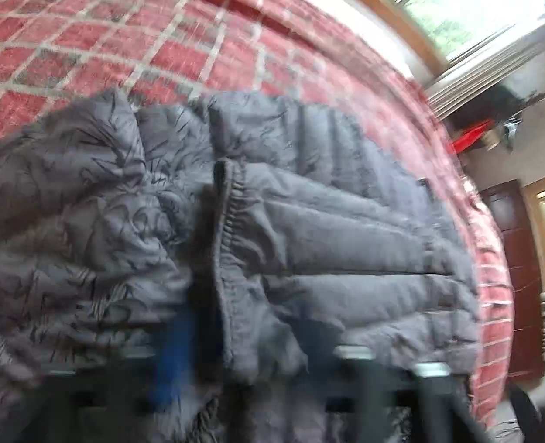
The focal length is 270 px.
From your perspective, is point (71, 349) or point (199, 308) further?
point (199, 308)

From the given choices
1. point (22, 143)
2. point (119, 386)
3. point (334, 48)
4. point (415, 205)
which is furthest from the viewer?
point (334, 48)

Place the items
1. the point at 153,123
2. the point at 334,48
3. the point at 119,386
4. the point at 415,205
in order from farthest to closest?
1. the point at 334,48
2. the point at 415,205
3. the point at 153,123
4. the point at 119,386

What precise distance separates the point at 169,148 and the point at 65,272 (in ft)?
0.279

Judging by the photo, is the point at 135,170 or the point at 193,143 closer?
the point at 135,170

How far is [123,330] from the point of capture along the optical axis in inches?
3.18

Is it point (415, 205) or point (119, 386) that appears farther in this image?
point (415, 205)

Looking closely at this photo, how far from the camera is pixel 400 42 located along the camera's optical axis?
1411 millimetres

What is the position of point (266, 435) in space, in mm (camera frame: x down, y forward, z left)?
(107, 104, 0)

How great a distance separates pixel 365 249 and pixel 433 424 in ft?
0.370

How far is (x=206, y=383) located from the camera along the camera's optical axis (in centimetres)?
9.7

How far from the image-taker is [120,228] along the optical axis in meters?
0.089

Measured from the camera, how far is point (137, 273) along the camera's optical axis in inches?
3.49

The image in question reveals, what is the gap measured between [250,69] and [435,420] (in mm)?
269

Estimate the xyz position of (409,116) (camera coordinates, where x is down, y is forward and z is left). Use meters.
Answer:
(-0.206, 0.444, -0.270)

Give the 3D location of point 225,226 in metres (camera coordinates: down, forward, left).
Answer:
(0.002, 0.113, 0.020)

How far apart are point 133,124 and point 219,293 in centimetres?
8.3

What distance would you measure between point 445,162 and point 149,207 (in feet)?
2.003

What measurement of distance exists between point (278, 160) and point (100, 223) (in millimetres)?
121

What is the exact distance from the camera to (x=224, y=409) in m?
0.103

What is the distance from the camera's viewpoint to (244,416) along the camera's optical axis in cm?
10.4

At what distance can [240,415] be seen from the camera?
0.104 m

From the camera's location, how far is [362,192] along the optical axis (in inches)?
8.83
